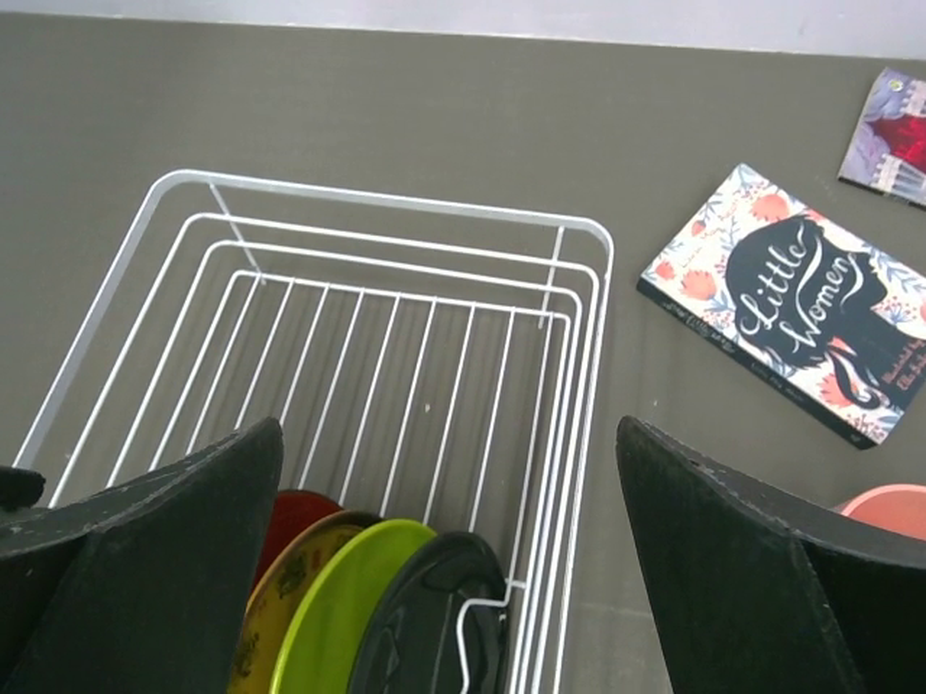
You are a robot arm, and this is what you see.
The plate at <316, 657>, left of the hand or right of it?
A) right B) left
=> B)
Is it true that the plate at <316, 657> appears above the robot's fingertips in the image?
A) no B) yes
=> A)
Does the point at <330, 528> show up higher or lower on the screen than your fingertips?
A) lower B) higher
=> A)
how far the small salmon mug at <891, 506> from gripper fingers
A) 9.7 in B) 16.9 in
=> A)
